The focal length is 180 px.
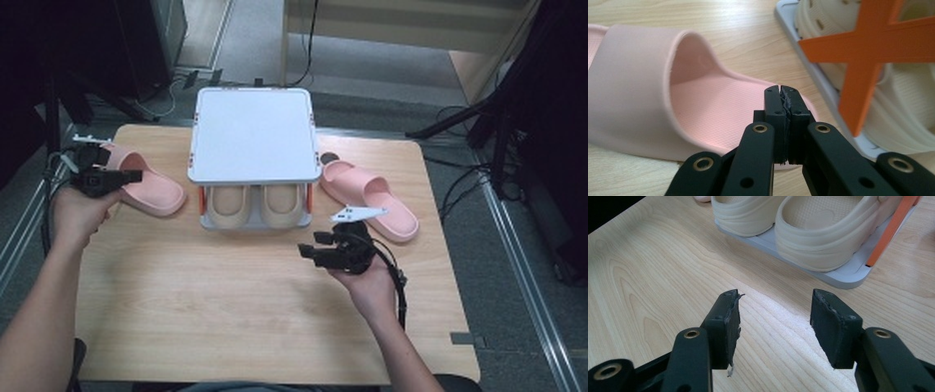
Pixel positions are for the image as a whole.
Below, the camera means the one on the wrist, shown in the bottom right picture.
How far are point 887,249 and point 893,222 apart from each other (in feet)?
0.170

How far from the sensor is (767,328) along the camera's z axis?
7.33 inches

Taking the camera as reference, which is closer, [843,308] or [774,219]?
[843,308]

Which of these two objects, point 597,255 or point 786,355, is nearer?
point 786,355

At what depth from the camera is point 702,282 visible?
24.0 centimetres

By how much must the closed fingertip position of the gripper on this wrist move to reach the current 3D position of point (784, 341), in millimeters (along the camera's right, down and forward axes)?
(14, 41, 63)

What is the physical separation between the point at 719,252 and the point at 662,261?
100 millimetres

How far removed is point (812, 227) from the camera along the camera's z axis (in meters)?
0.188

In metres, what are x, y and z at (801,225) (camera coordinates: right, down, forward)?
(0.043, -0.073, 0.191)

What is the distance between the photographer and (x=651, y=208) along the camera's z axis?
385 millimetres

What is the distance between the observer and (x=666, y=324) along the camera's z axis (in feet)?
0.717

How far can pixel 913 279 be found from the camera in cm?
17.7

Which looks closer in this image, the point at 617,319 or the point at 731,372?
the point at 731,372

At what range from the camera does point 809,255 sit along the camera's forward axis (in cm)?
16.9

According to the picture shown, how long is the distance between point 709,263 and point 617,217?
31.5 centimetres

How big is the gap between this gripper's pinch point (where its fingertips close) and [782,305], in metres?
0.085

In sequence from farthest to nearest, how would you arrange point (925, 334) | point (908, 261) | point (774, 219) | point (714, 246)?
point (714, 246), point (774, 219), point (908, 261), point (925, 334)

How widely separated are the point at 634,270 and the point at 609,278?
0.151ft

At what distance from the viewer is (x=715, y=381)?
0.561 ft

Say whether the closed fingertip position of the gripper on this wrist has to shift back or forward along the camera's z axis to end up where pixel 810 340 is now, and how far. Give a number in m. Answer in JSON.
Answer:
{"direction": "forward", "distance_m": 0.058}

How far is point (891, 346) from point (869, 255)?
0.518 feet

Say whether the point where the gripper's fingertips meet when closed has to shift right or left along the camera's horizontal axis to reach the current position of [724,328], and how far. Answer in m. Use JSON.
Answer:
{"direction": "left", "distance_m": 0.024}

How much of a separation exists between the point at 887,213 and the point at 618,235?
1.506 ft

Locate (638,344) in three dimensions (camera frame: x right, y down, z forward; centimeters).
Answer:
(-14.9, 6.1, 21.4)

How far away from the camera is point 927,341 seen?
148 mm

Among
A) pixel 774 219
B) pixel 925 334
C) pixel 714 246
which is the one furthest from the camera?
pixel 714 246

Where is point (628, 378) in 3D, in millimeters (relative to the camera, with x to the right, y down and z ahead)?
(-39, 25, 52)
